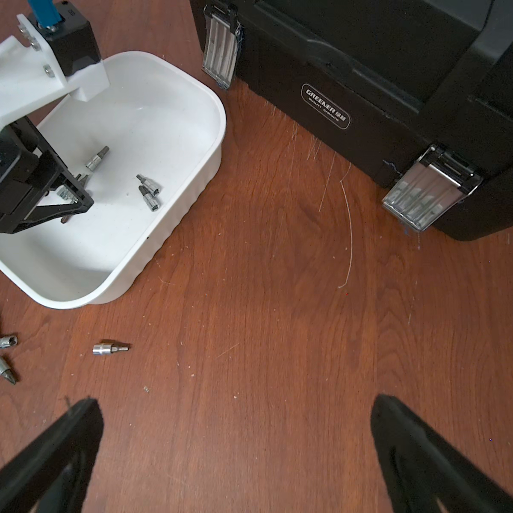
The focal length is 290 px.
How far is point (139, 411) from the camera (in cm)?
27.2
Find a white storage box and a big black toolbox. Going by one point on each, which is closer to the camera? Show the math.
White storage box: at (156, 116), depth: about 35.8 cm
Big black toolbox: at (510, 95), depth: about 17.5 cm
Comparison: 17.5 < 35.8
Closer: big black toolbox
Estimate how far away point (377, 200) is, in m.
0.316
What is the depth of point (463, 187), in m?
0.227
